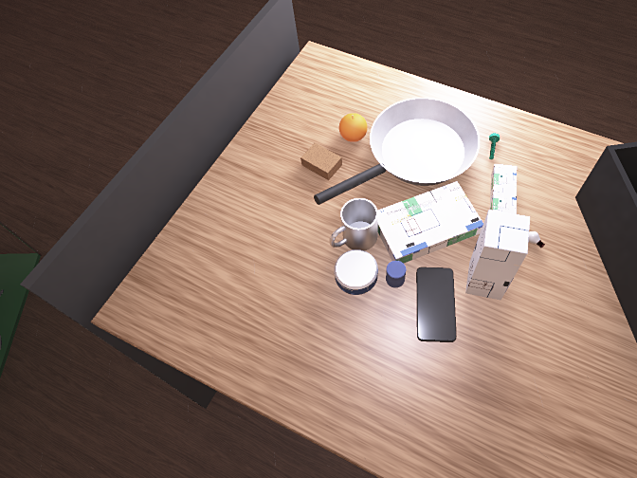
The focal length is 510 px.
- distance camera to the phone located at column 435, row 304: 37.5 inches.
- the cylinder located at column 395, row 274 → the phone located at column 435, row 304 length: 3.8 inches.
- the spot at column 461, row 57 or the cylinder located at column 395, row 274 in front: The cylinder located at column 395, row 274.
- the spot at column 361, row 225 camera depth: 41.6 inches.
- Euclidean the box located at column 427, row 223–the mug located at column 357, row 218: 5.7 inches.
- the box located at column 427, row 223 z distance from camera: 39.7 inches.
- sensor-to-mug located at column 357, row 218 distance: 41.4 inches.
